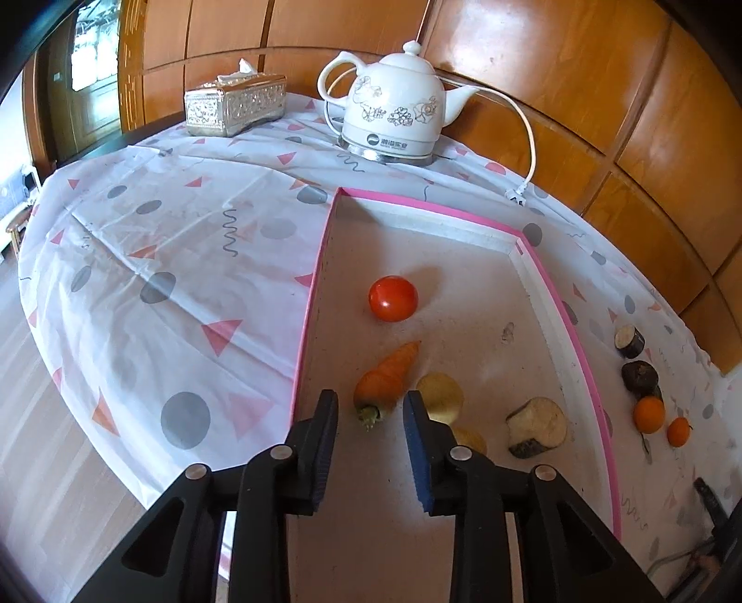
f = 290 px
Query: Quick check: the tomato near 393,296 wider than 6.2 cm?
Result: No.
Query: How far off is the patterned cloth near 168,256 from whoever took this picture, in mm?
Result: 180 mm.
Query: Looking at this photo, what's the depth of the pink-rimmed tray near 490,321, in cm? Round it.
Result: 20 cm.
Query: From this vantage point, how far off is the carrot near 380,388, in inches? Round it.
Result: 5 in.
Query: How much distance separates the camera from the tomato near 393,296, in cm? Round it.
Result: 16 cm.
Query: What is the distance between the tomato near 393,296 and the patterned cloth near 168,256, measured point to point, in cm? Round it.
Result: 18 cm.
